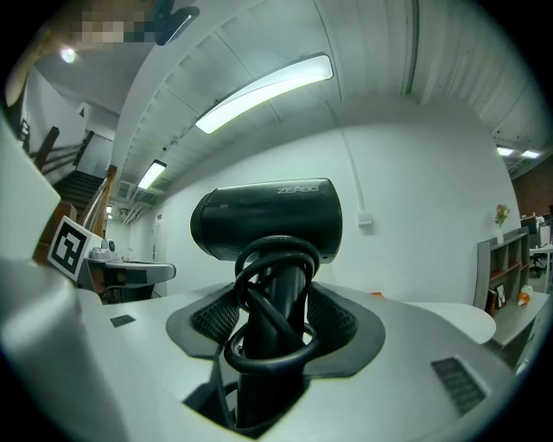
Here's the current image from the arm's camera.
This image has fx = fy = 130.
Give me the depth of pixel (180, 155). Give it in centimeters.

177.1

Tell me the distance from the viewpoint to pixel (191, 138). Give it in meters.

1.472

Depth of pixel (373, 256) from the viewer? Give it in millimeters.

752

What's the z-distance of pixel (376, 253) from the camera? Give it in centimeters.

74.7

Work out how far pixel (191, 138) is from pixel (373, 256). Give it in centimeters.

242.5

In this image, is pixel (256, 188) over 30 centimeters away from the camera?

No.

